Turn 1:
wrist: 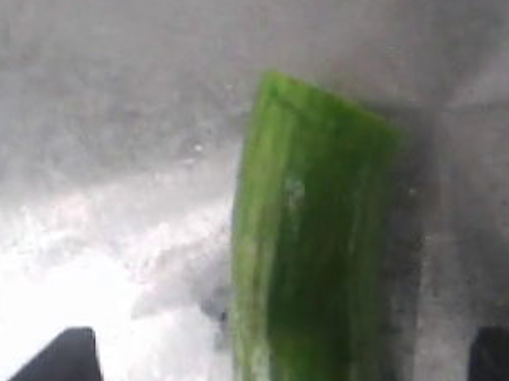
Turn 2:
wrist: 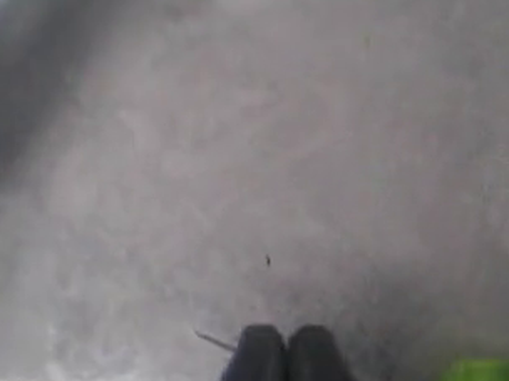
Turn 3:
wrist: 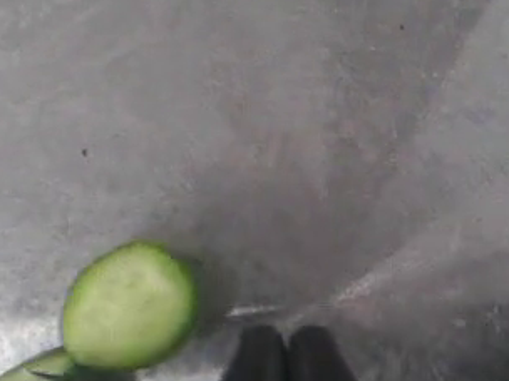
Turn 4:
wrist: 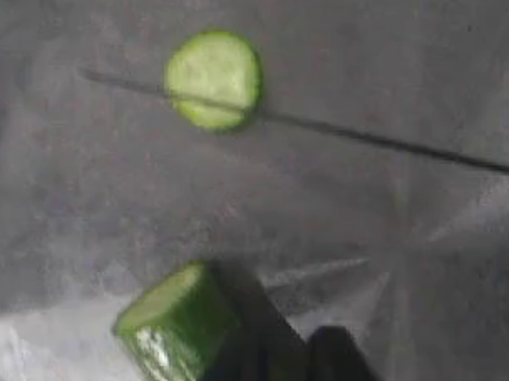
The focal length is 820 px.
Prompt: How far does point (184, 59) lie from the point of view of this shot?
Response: approximately 7.9 inches

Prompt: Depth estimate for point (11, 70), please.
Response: approximately 8.0 inches

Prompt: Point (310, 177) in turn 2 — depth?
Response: approximately 6.5 inches

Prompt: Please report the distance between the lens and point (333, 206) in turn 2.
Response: approximately 6.4 inches

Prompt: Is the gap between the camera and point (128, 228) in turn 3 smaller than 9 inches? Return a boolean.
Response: true

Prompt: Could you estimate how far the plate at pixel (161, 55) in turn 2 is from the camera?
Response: approximately 6.7 inches

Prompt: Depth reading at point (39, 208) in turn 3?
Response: approximately 6.5 inches

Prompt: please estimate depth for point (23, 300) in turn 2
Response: approximately 6.6 inches

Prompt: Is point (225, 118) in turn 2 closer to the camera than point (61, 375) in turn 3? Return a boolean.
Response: false

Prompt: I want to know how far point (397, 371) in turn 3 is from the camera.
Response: approximately 6.5 inches

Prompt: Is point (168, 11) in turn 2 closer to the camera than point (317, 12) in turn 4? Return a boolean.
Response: true

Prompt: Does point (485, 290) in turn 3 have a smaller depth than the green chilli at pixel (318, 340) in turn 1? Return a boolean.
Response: false

